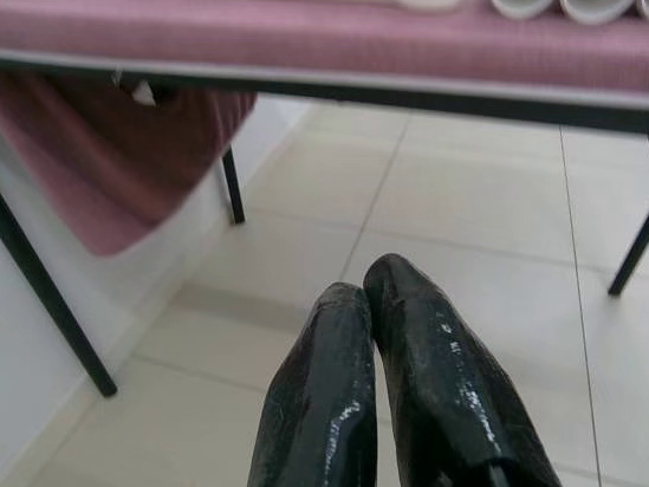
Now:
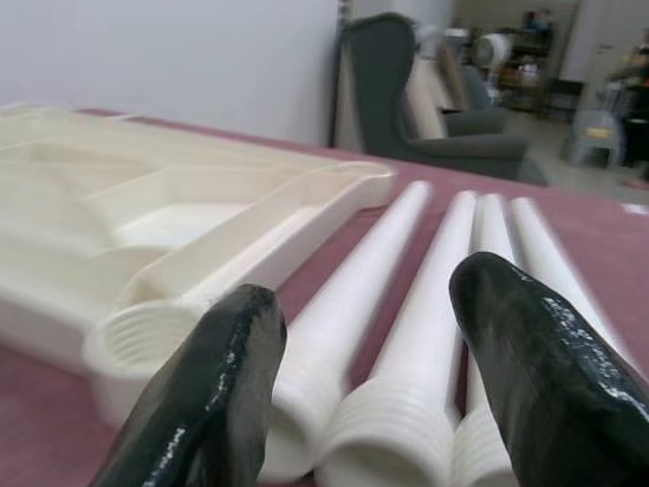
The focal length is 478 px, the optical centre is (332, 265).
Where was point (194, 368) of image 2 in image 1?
on the gripper
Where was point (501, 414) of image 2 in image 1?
on the gripper
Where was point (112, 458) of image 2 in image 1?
on the gripper
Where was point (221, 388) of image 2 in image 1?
on the gripper
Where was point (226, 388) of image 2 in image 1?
on the gripper
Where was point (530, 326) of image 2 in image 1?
on the gripper
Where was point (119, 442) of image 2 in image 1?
on the gripper
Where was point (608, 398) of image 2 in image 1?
on the gripper
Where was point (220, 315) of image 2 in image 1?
on the gripper
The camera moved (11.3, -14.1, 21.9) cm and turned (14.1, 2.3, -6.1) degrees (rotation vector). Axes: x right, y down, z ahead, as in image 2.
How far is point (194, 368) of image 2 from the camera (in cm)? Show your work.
Same point in image 1: it moves with the camera, so can't triangulate
Depth ≈ 6.5 cm
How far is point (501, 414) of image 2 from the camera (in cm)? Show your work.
Same point in image 1: it moves with the camera, so can't triangulate
Depth ≈ 7.9 cm
